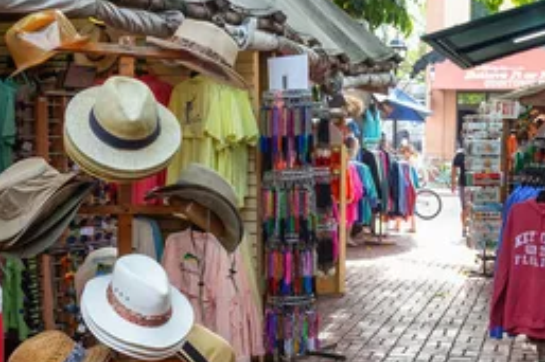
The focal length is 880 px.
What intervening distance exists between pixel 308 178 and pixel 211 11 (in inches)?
56.9

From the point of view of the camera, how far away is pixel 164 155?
3068 mm

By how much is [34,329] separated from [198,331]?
2537 millimetres

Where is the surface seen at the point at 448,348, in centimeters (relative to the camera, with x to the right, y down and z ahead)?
(153, 146, 744)

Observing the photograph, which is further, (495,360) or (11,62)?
(495,360)

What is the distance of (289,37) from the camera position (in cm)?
708

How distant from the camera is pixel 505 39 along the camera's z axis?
653 cm

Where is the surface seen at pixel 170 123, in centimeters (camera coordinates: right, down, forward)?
(-36, -20, 324)

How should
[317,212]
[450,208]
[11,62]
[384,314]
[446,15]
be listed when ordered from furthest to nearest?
[446,15]
[450,208]
[384,314]
[317,212]
[11,62]

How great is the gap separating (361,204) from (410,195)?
92.8 inches

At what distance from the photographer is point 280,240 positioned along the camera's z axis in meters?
6.52

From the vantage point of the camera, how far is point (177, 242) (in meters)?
6.30

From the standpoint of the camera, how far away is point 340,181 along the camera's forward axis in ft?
31.7

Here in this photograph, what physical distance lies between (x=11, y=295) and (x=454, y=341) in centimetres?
396

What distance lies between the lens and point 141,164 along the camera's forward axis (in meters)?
3.04

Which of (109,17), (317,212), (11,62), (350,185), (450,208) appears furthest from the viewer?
(450,208)

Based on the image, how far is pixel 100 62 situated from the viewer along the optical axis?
4.36m

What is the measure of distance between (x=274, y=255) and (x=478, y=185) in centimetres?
656

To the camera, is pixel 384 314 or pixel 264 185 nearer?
pixel 264 185

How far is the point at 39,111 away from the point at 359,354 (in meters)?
3.27

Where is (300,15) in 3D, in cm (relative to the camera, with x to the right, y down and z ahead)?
(28, -158, 858)

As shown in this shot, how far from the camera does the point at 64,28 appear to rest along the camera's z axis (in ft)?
11.2

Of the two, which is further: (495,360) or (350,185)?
(350,185)
